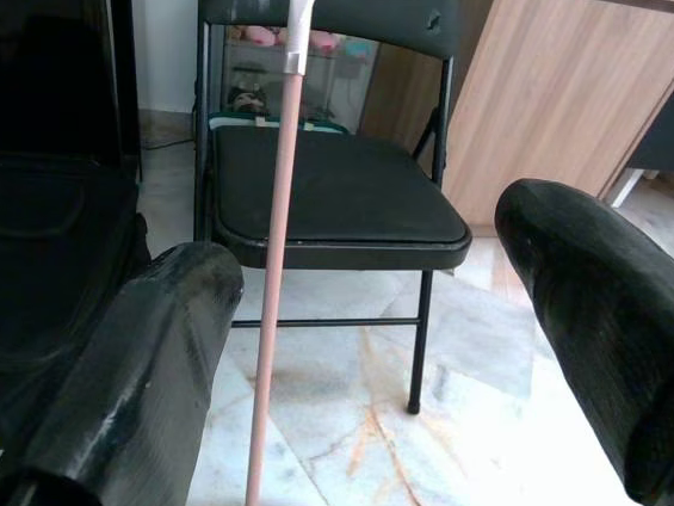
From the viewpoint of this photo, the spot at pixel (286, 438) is 0.828 meters away.
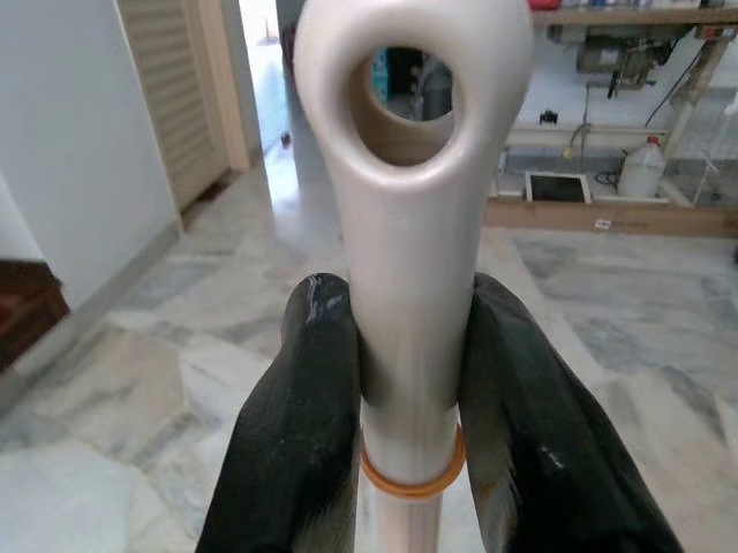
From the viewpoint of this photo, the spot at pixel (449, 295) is 0.073 meters away.
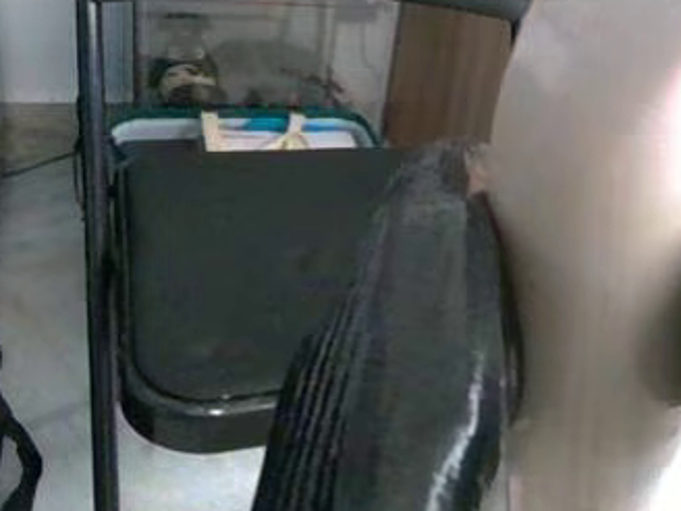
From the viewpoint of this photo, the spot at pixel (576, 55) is 0.061 meters away.
